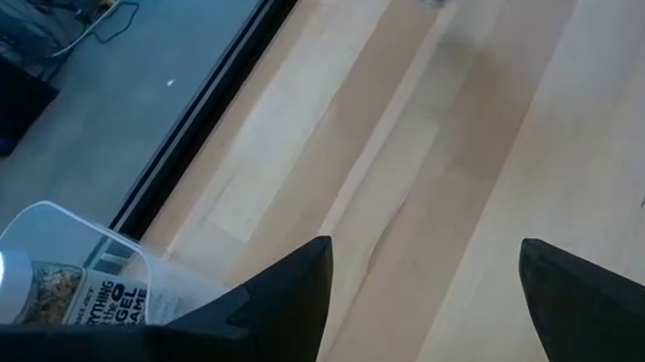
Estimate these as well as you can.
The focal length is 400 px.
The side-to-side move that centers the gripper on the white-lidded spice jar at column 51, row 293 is 6.9 in left.
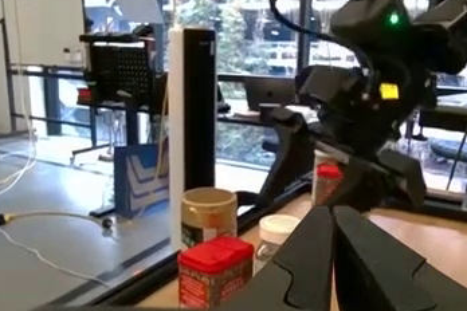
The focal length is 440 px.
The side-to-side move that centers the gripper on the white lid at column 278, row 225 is 0.4 in left.
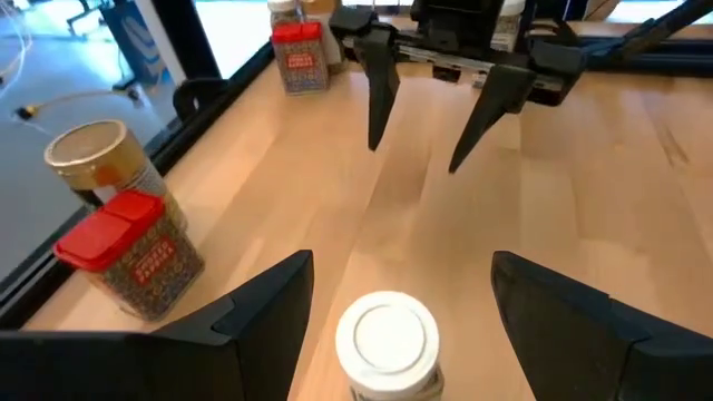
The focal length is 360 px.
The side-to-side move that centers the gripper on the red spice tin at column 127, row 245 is 6.7 in left.
